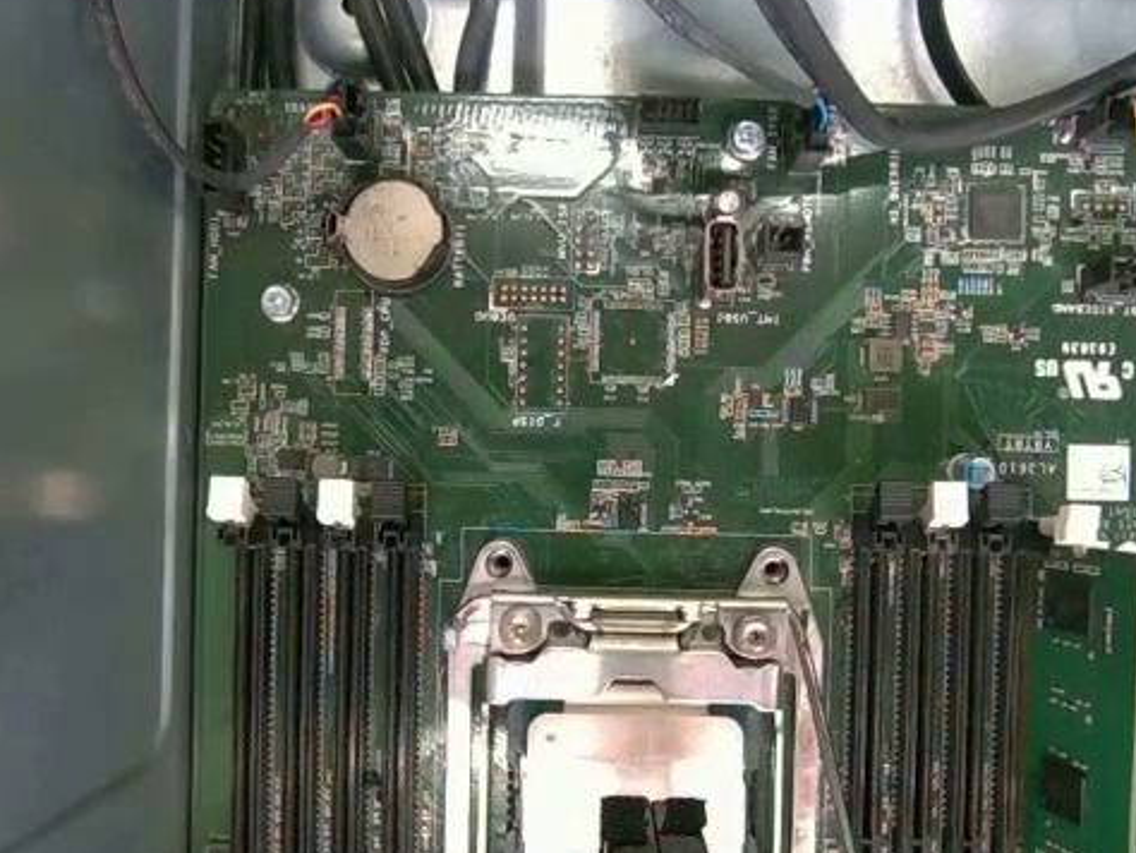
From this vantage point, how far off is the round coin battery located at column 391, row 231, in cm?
Looks like 18.8 cm.

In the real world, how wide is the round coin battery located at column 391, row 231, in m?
Approximately 0.024 m.

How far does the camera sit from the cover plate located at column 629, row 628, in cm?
Looks like 18.7 cm.

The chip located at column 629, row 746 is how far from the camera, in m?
Its depth is about 0.185 m.

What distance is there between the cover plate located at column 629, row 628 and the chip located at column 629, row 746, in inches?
Best guess: 0.9 in.

